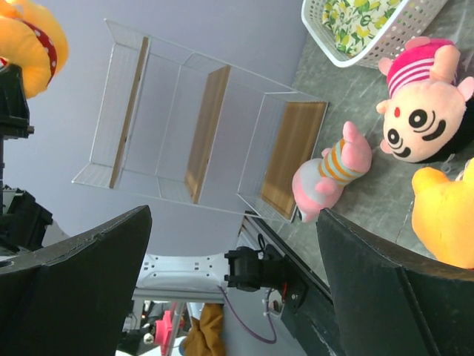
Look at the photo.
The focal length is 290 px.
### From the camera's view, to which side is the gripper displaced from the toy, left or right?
Left.

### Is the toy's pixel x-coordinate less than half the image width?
No.

